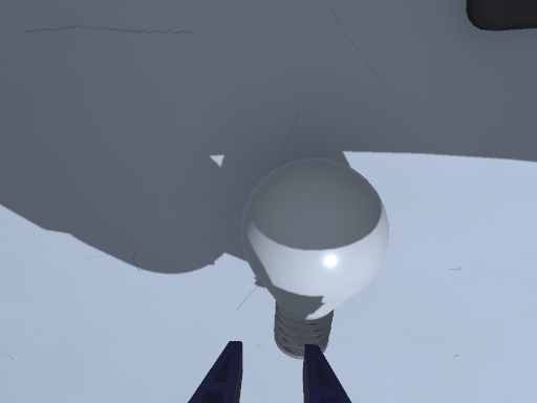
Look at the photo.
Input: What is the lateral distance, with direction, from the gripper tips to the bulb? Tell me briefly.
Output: Should be 12 millimeters to the right.
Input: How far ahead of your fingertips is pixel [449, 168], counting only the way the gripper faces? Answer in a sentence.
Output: That'd be 48 millimeters.
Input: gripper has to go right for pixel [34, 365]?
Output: No
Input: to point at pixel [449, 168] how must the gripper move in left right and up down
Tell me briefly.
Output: Roughly 74 millimeters to the right and 61 millimeters up.
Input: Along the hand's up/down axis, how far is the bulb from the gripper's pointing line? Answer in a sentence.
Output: Offset is 54 millimeters up.
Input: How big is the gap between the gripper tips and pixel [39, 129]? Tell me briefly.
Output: 138 millimeters from the fingertips.
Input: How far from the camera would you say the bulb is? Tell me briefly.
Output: Roughly 108 millimeters.
